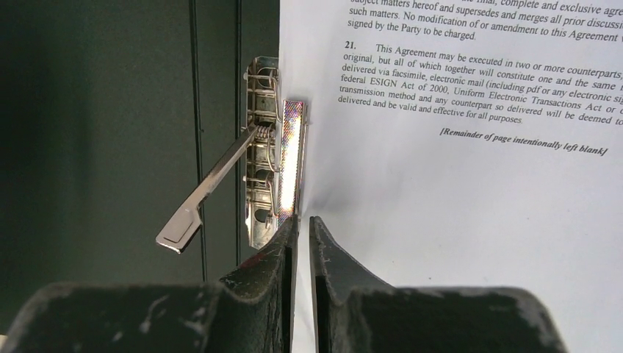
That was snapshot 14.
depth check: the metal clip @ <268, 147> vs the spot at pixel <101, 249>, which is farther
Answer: the spot at pixel <101, 249>
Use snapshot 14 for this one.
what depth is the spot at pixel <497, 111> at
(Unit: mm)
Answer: 137 millimeters
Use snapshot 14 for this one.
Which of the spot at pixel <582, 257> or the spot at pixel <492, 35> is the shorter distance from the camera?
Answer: the spot at pixel <492, 35>
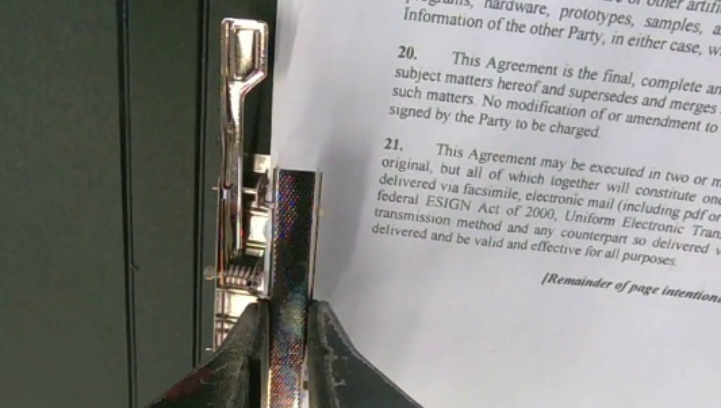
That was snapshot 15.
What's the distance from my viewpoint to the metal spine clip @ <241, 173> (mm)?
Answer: 150 millimeters
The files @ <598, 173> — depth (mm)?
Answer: 153 millimeters
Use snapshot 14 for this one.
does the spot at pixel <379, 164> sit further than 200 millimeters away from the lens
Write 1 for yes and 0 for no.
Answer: 0
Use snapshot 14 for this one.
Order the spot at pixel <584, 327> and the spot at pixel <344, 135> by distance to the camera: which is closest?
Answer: the spot at pixel <344, 135>
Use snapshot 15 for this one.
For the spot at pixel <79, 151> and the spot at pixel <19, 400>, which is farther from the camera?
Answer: the spot at pixel <19, 400>
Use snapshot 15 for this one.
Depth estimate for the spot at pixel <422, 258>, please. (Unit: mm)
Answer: 159 millimeters
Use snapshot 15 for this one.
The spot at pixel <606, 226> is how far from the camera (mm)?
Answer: 157 millimeters
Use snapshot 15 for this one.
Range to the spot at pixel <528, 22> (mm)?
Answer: 143 millimeters
